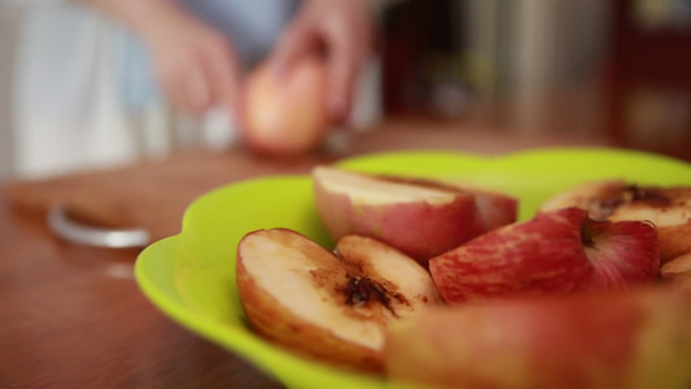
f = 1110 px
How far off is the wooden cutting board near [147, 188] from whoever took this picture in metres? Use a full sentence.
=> Relative to the camera, the wooden cutting board near [147, 188] sits at a depth of 0.706 m.
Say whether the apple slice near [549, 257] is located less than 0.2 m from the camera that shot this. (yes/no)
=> No
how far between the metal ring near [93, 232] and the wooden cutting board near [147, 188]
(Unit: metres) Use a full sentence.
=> The metal ring near [93, 232] and the wooden cutting board near [147, 188] sit about 0.136 m from each other.
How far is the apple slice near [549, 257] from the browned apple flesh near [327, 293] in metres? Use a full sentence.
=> Going straight from the apple slice near [549, 257] to the browned apple flesh near [327, 293] covers 0.075 m.
